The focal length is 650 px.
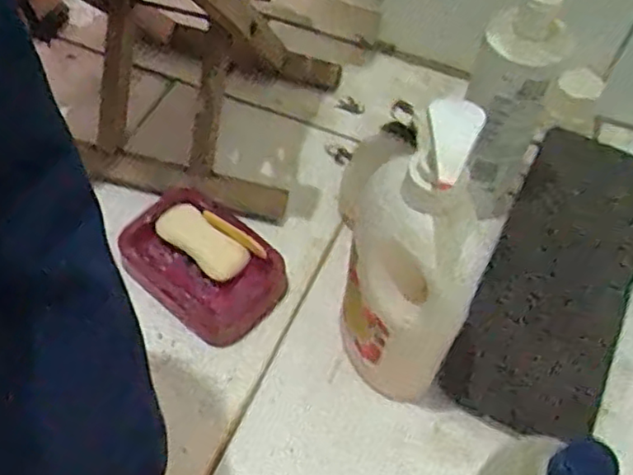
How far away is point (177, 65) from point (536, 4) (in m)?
0.411

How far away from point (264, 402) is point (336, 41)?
455 mm

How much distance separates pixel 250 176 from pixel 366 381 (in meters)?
0.247

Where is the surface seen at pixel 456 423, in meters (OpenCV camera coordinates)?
(0.111, 0.148, 0.524)

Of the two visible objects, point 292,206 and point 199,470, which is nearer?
point 199,470

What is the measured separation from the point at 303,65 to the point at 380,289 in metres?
0.364

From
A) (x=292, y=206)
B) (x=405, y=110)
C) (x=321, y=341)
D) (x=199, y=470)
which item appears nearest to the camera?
(x=199, y=470)

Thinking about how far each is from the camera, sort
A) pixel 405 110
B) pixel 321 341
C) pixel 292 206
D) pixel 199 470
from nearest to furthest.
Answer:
pixel 199 470, pixel 321 341, pixel 292 206, pixel 405 110

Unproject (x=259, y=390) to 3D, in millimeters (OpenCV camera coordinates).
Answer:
(-48, 128, 539)

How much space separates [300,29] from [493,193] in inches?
13.52

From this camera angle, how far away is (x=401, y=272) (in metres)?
0.420

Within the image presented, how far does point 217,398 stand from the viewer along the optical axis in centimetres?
53.1

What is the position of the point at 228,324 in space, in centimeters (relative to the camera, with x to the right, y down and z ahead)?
(-7.6, 7.6, 56.0)

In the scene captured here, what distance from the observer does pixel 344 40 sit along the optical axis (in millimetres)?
791

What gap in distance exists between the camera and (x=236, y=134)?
695 mm

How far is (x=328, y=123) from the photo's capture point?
70.5 centimetres

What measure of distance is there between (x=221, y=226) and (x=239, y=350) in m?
0.112

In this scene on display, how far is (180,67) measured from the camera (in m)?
0.738

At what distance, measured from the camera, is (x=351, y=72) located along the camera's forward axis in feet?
2.477

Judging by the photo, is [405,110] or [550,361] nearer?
[550,361]

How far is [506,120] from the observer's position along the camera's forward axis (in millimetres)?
536

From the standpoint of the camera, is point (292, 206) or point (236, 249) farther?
point (292, 206)

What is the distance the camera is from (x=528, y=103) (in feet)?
1.704
